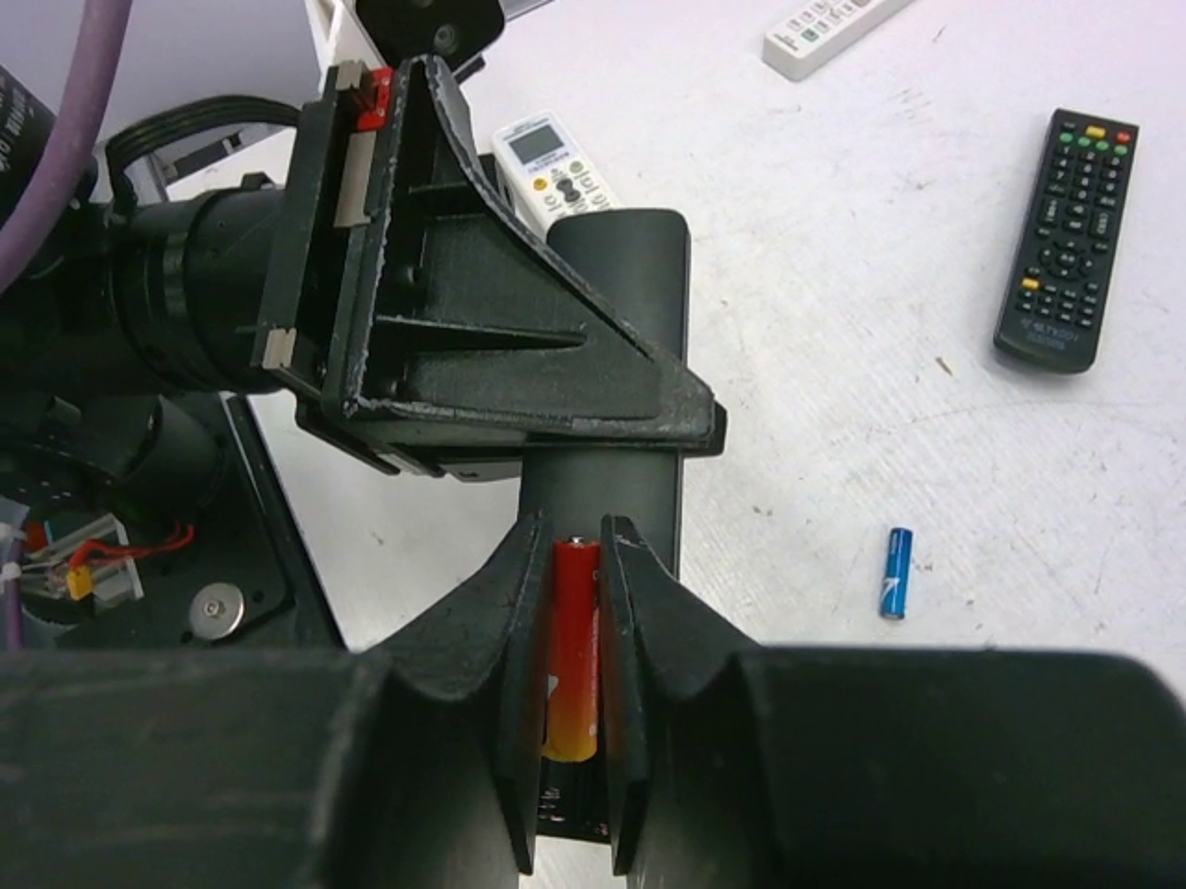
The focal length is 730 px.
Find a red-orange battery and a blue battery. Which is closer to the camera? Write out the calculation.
Red-orange battery: at (573, 647), depth ≈ 13.7 cm
Blue battery: at (895, 573), depth ≈ 34.4 cm
Depths: 13.7 < 34.4
Answer: red-orange battery
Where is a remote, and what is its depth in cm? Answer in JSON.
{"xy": [640, 263], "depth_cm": 18.4}
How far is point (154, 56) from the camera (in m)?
0.499
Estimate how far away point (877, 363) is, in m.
0.398
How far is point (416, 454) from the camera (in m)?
0.193
